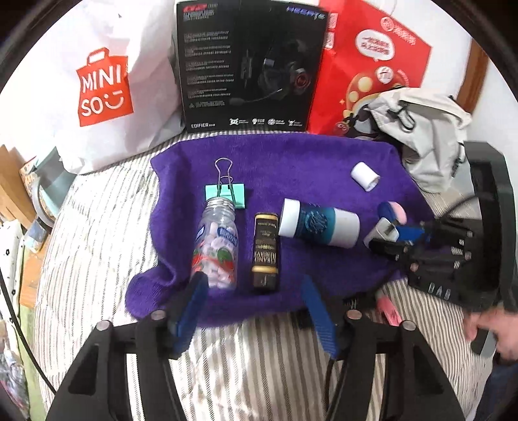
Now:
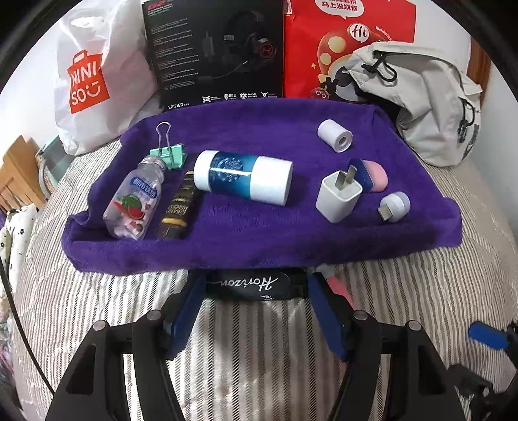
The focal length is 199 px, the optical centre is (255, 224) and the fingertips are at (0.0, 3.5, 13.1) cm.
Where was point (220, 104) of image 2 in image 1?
[266, 137]
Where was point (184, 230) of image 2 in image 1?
[277, 276]
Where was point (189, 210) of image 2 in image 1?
[276, 256]
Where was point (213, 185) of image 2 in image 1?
[298, 234]
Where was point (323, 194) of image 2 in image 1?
[376, 238]
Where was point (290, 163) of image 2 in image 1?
[357, 216]
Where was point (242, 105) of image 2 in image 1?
[286, 140]
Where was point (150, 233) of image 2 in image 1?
[240, 281]
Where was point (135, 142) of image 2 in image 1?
[179, 173]
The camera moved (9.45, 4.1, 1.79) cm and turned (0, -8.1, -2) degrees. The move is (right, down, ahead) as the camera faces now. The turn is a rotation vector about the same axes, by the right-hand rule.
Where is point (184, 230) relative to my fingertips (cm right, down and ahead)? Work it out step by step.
Match in image 1: (277, 276)
Lens distortion: small
Corrected for the turn = (277, 276) rotated by (0, 8.1, 2) degrees = (304, 279)
Parallax in x = 304 - 184 = 120 px
Pixels from centre = 304 - 255 = 49 px
Depth = (focal length · move right - pixels from centre · move ahead) / parallax = (199 · 9.45 - 49 · 1.79) / 120 = (1880.55 - 87.71) / 120 = 1792.84 / 120 = 14.9 cm
Right of the camera ≈ -5.6 cm
Down from the camera ≈ 0.4 cm
From the fingertips = (right, down, depth) - fingertips = (-5.6, 0.4, 14.9) - (0.0, 3.5, 13.1) = (-5.6, -3.1, 1.8) cm
If I closed now, would that point be between the fingertips? no
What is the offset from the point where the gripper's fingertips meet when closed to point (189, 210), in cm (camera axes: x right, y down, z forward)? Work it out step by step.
Match in image 1: (276, 256)
Lens distortion: small
Corrected for the turn = (276, 256) rotated by (0, 8.1, 2) degrees = (304, 258)
Parallax in x = 304 - 189 = 115 px
Pixels from centre = 304 - 255 = 49 px
Depth = (focal length · move right - pixels from centre · move ahead) / parallax = (199 · 9.45 - 49 · 1.79) / 115 = (1880.55 - 87.71) / 115 = 1792.84 / 115 = 15.6 cm
Right of the camera ≈ -5.4 cm
Down from the camera ≈ -1.2 cm
From the fingertips = (right, down, depth) - fingertips = (-5.4, -1.2, 15.6) - (0.0, 3.5, 13.1) = (-5.4, -4.7, 2.5) cm
If I closed now, would that point be between the fingertips? no
